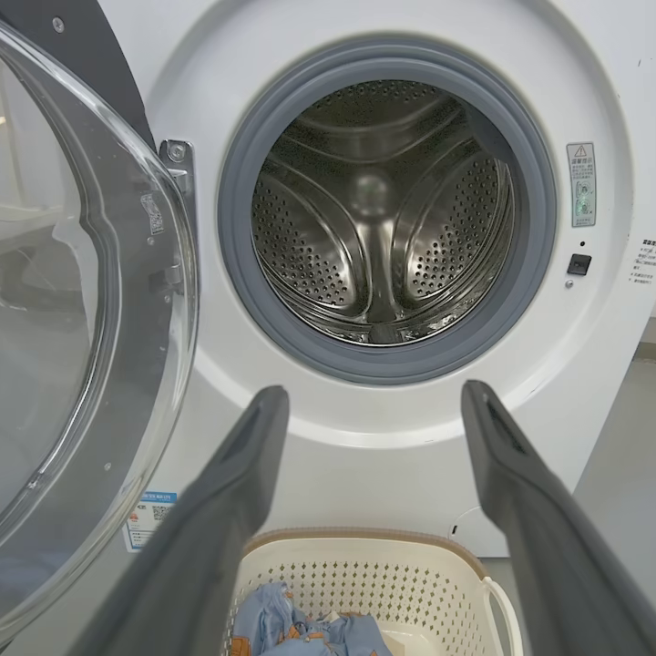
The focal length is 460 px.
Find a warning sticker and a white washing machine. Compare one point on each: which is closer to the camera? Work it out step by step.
Warning sticker: at (580, 151), depth: about 41.0 cm
White washing machine: at (398, 220), depth: about 72.6 cm
Compare the depths: 41.0 < 72.6
Closer: warning sticker
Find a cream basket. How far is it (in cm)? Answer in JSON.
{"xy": [402, 577], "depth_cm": 52.0}
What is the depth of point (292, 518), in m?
0.553
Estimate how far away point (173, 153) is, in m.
0.369
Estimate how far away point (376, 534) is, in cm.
50.9
